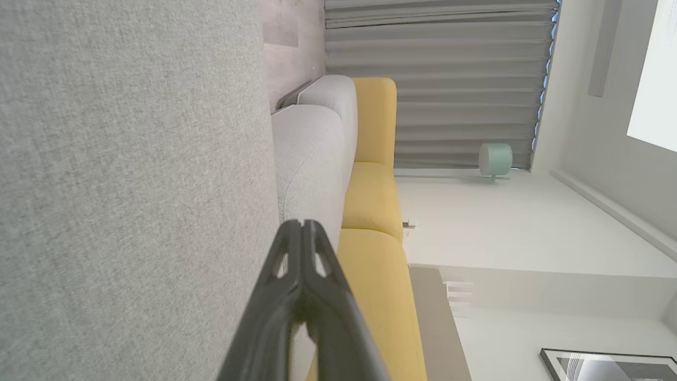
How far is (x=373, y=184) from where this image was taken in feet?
7.791

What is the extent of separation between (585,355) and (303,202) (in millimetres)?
1816

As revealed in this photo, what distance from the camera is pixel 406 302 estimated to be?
1.309 meters

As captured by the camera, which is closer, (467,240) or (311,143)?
(311,143)

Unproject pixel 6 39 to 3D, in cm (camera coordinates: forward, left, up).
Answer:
(9.3, 9.8, 4.5)

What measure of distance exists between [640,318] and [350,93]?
82.93 inches

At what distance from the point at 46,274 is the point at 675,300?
275.7 centimetres

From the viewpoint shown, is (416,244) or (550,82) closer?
(416,244)

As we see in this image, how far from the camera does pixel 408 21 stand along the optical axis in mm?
3365

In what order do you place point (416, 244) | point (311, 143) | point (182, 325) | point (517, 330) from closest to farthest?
point (182, 325)
point (311, 143)
point (517, 330)
point (416, 244)

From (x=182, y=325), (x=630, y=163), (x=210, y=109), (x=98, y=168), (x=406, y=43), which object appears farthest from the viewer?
(x=406, y=43)

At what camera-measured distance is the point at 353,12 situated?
11.028 ft

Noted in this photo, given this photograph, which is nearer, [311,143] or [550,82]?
[311,143]

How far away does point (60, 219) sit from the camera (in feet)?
0.367

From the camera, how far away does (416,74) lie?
11.534 feet

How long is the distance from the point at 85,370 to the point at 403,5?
370.1 cm

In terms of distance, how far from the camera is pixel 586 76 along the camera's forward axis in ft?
10.990

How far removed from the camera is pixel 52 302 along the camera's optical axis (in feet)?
0.360

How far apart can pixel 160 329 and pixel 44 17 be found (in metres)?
0.141

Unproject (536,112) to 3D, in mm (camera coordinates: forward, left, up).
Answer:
(3585, -1864, 741)

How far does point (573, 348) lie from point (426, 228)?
1.024 metres

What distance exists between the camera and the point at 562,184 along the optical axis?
11.184 feet

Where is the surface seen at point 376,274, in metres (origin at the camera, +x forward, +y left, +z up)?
(1.432, -0.147, -0.335)
